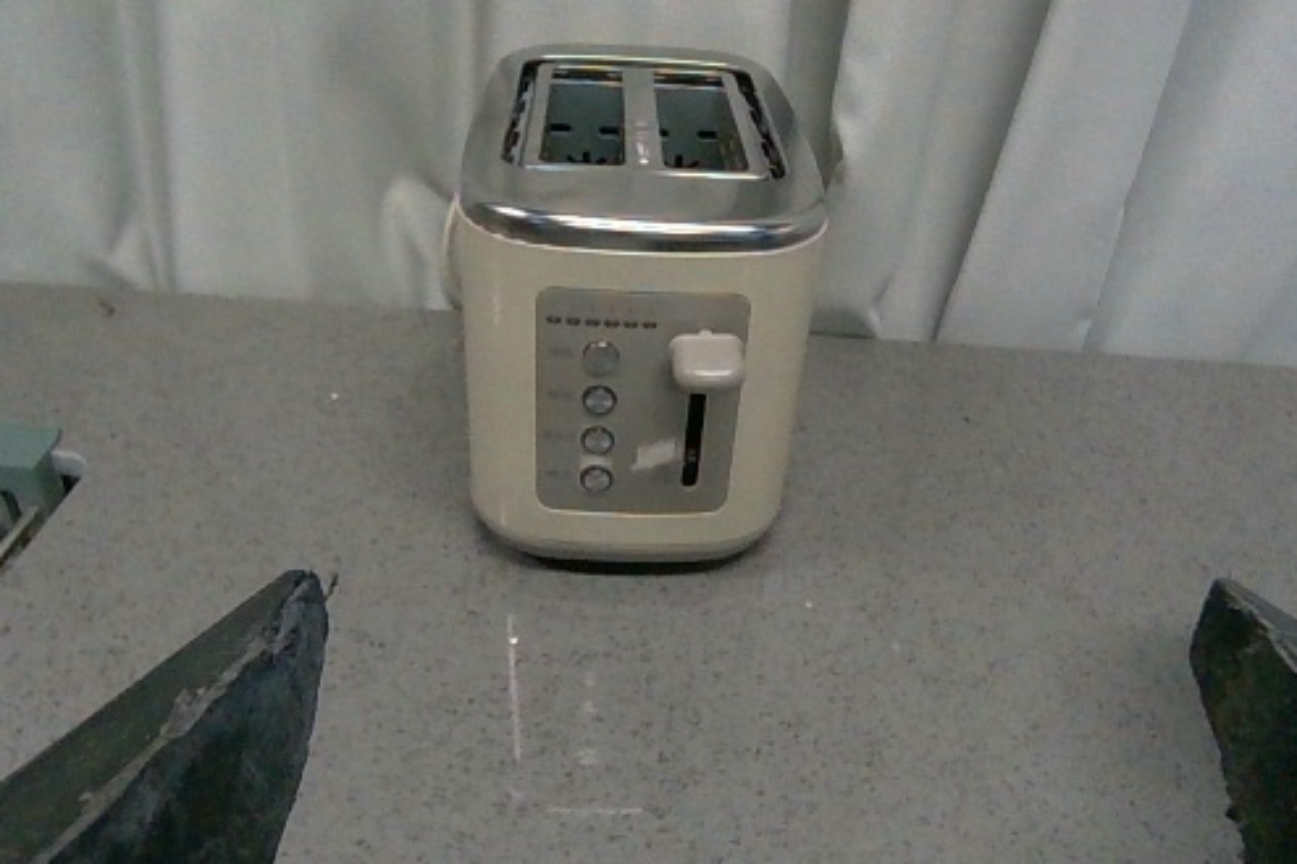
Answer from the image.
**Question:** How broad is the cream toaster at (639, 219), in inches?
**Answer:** 5.7 inches.

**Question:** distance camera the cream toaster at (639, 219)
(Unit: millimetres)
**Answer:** 396 millimetres.

